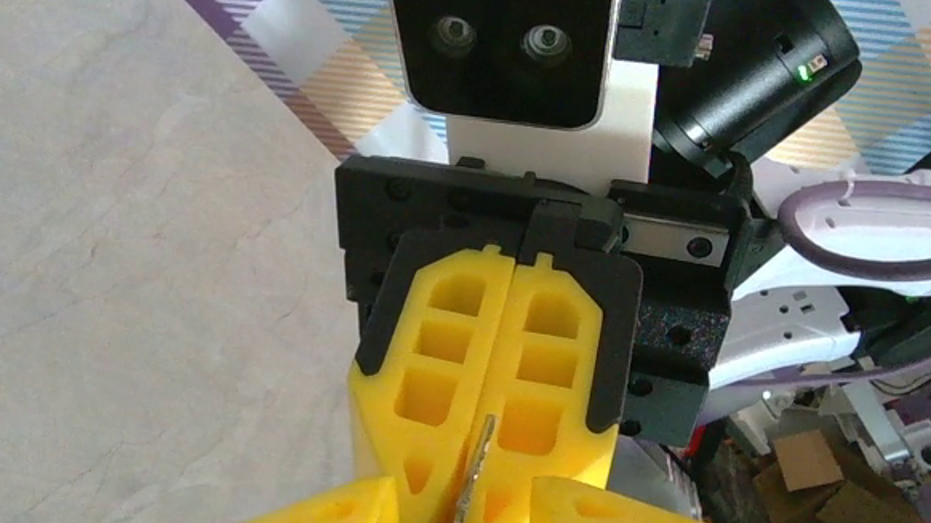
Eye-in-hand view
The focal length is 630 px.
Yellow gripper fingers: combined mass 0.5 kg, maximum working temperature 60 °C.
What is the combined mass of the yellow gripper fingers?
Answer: The yellow gripper fingers have a combined mass of 0.5 kg.
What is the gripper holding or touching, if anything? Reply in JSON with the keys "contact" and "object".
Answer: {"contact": true, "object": "thin, silvery metal-looking item"}
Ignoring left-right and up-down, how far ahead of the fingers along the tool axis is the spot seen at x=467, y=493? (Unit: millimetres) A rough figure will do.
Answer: 9 millimetres or so.
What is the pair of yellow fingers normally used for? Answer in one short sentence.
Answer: They are used to grasp and hold objects.
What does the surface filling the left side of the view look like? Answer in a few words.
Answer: Pale, marble-like surface
